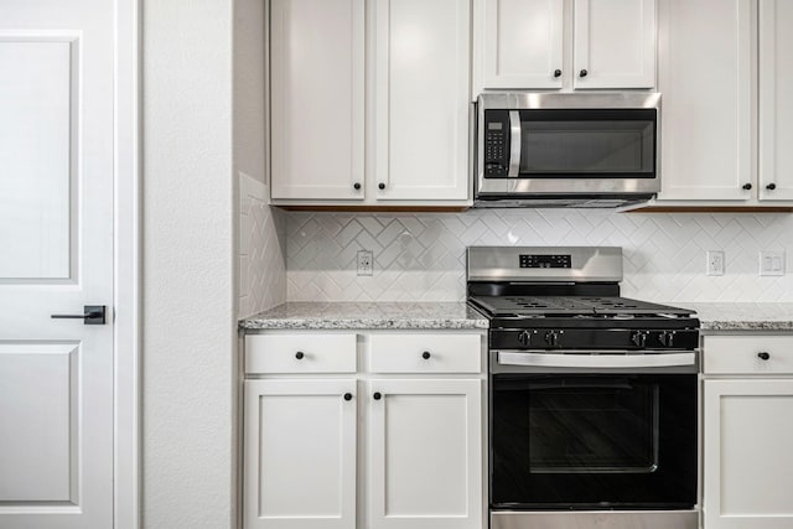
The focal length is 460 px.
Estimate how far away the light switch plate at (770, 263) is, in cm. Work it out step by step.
Opposite edges: (759, 263), (785, 263)
Physical size ≈ 12.7 cm
Apparent size = 785 − 759 = 26 px
Depth = focal length × physical size ÷ apparent size = 460 × 12.7 ÷ 26 = 224.7 cm
